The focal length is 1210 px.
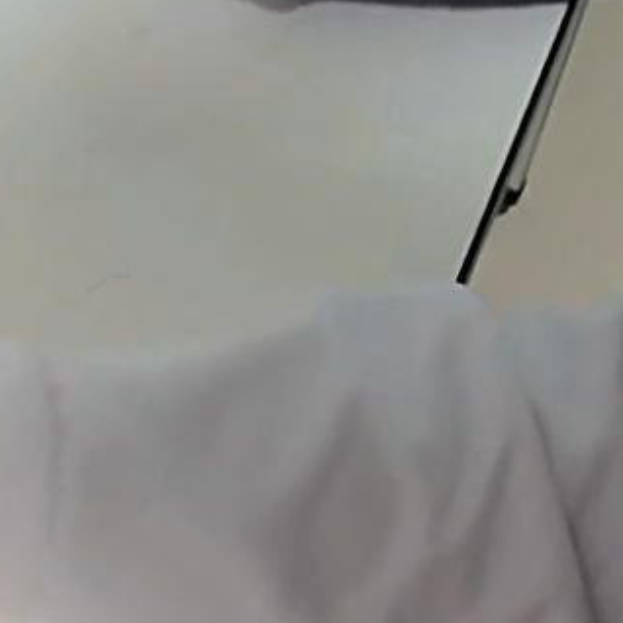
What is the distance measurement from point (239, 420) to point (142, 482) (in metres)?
0.02

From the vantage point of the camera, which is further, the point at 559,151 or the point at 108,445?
the point at 559,151

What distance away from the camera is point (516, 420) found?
0.855 feet

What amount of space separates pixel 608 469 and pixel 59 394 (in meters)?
0.12

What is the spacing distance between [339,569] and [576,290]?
1.42 m

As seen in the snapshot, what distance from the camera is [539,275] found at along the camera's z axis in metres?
1.64

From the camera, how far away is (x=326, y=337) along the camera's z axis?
0.26 metres

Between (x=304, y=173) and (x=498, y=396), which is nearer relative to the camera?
(x=498, y=396)

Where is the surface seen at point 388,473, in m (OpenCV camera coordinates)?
(0.015, 0.033, 0.252)

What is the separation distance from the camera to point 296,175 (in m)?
0.40

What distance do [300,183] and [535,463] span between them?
0.17 m

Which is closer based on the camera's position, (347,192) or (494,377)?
(494,377)

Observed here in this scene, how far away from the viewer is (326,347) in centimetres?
25.4

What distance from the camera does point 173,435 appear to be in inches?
9.20

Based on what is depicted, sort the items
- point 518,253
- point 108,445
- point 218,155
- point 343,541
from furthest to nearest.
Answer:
point 518,253 > point 218,155 > point 343,541 > point 108,445

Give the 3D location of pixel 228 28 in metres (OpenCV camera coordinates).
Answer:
(-0.028, -0.096, 0.404)

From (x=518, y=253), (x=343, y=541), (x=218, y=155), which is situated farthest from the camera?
(x=518, y=253)

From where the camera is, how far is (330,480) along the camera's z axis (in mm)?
247

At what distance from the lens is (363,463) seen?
0.25m

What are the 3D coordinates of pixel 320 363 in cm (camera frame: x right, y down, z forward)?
(0.2, 1.1, 25.2)

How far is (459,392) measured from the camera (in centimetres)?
26.1

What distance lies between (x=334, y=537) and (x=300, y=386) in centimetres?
3.1
